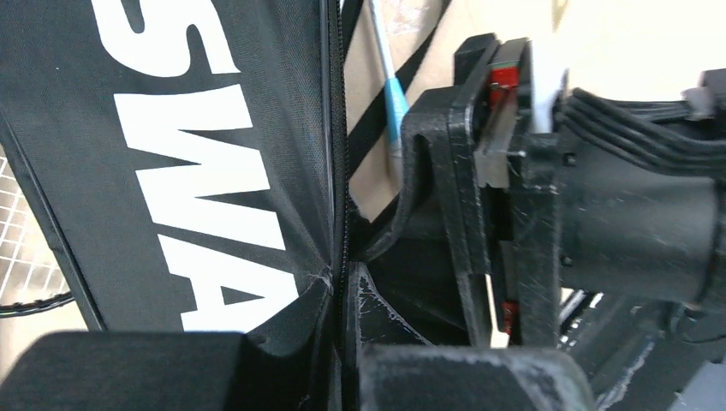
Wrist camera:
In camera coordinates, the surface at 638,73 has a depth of 30 centimetres.
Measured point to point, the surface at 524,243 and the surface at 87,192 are 21 centimetres apart.
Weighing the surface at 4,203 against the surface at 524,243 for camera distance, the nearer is the surface at 524,243.
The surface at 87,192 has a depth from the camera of 19 centimetres.
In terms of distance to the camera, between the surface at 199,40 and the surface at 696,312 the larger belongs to the surface at 696,312.
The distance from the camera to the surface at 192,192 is 19 centimetres.
